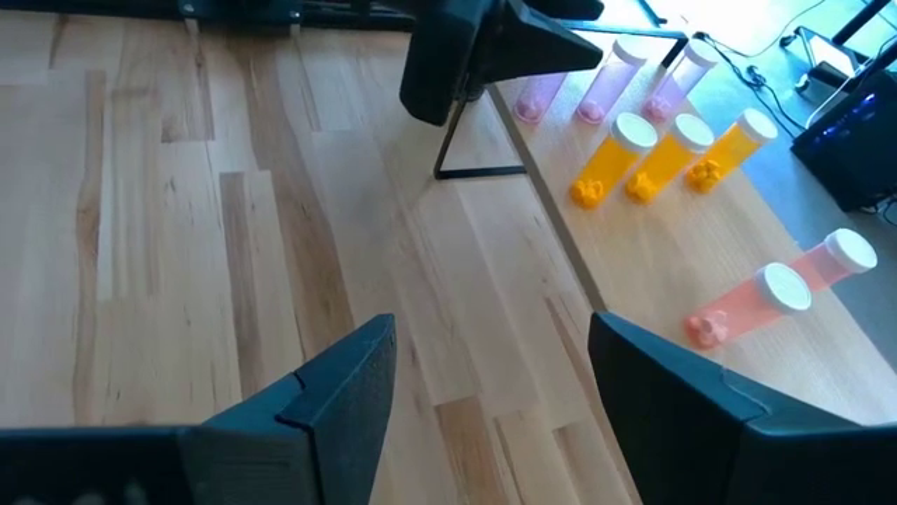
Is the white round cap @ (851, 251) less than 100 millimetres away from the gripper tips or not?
no
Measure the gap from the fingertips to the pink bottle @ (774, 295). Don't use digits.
one hundred eighty-eight millimetres
